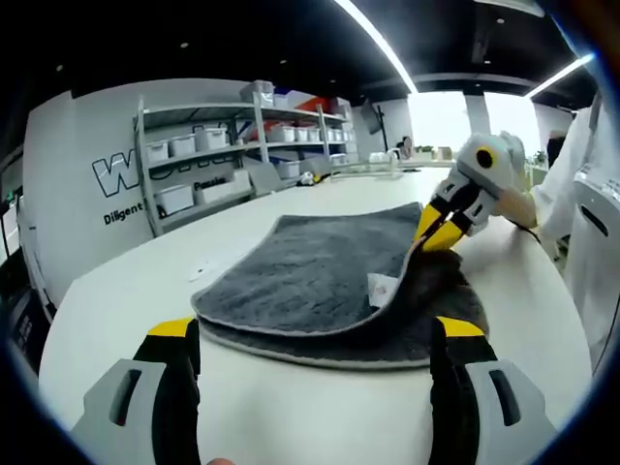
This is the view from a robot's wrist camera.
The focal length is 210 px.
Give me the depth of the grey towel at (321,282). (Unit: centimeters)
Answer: 25.4
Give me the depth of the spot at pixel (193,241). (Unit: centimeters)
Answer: 54.6
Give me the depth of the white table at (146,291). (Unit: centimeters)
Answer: 28.6
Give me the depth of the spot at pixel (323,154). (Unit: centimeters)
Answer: 438.5
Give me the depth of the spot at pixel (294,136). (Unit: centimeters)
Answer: 304.3
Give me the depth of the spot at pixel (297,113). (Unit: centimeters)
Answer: 311.5
